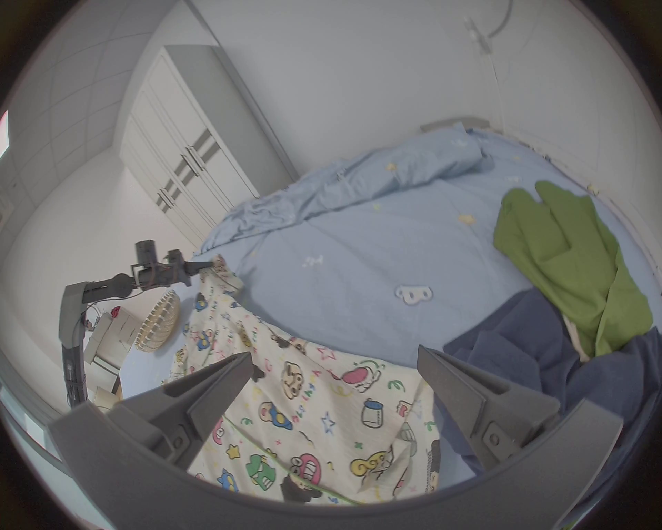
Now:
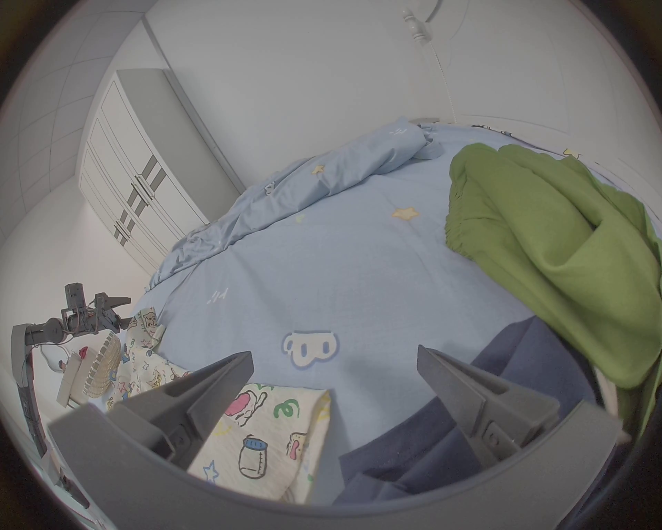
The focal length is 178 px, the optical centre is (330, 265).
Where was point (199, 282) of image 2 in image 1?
[279, 249]
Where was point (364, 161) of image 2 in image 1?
[432, 166]
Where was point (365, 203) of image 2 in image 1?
[434, 204]
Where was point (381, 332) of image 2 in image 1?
[457, 287]
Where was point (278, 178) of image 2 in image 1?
[348, 165]
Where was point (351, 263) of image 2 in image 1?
[433, 247]
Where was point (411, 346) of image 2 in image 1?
[473, 295]
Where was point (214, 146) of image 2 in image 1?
[265, 123]
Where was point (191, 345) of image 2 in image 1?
[296, 297]
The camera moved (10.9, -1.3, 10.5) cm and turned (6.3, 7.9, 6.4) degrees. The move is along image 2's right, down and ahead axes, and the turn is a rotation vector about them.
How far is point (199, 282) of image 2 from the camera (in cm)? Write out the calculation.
Match in image 1: (279, 249)
Lens distortion: too large to triangulate
Estimated depth ~ 38.9 cm
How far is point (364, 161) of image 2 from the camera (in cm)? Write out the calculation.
Match in image 1: (432, 166)
Lens distortion: too large to triangulate
Estimated depth ~ 35.7 cm
